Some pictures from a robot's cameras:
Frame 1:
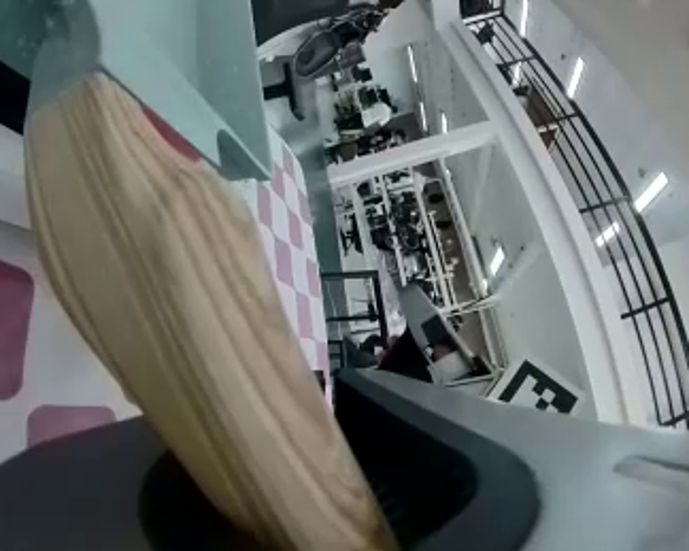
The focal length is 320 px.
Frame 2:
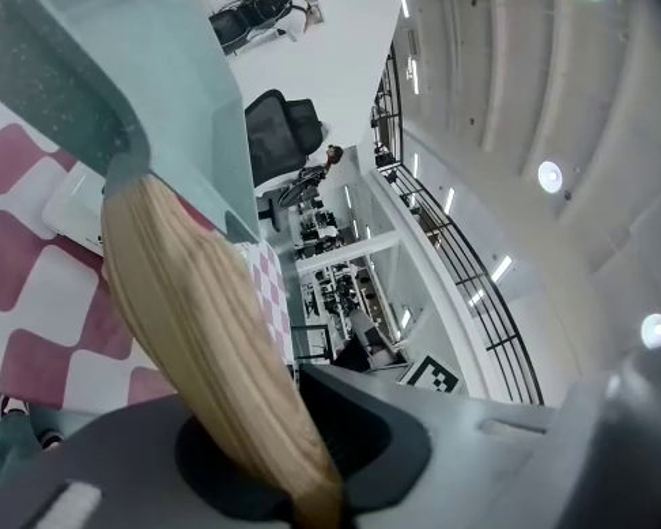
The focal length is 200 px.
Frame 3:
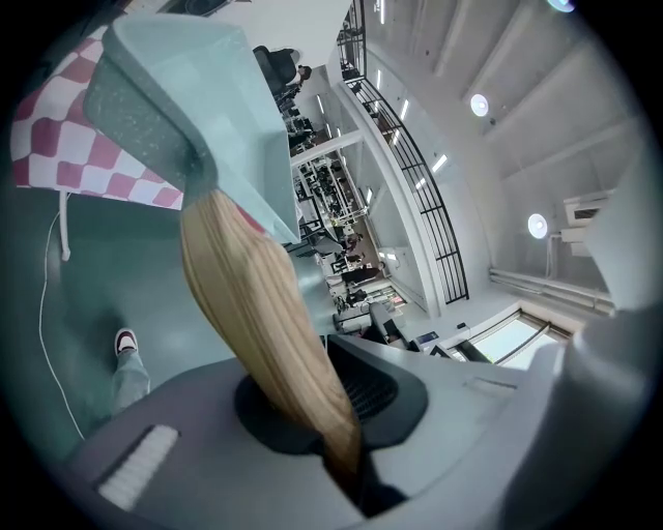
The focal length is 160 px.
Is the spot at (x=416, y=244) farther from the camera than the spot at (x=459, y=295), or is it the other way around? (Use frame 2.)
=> the spot at (x=416, y=244)
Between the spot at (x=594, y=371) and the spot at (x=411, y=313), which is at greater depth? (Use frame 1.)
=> the spot at (x=594, y=371)
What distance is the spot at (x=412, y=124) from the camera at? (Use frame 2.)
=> 6.64 m
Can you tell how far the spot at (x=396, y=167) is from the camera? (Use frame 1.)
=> 3.92 m
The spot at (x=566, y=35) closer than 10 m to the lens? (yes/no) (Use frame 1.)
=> yes
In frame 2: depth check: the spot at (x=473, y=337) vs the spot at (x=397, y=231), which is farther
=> the spot at (x=397, y=231)
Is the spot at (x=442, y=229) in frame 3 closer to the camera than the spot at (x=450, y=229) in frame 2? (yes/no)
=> yes
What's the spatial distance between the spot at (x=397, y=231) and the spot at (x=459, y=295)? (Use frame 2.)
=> 1.76 m
